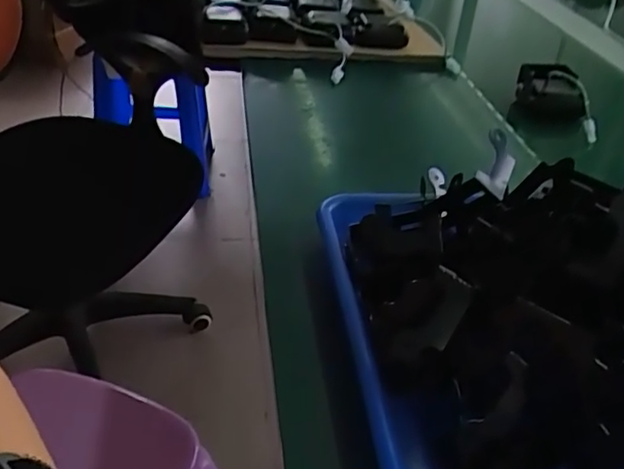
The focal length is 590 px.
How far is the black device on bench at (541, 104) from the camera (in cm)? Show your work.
Endpoints: (507, 113), (586, 113)
True size ≈ 9.7 cm
Size in pixels = 586 − 507 = 79 px
Distance = focal length × true size / size in pixels = 590 × 9.7 / 79 = 72.4 cm
